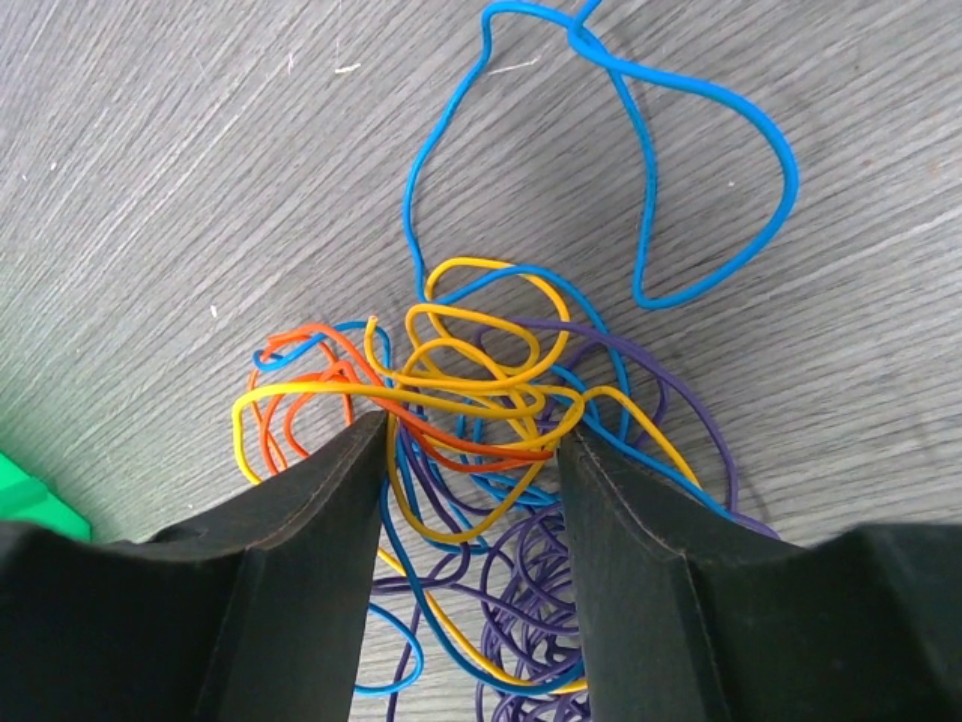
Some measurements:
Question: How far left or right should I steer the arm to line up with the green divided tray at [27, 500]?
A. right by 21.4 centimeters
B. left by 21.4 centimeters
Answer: B.

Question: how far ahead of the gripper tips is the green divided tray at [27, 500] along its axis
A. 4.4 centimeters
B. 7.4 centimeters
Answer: A.

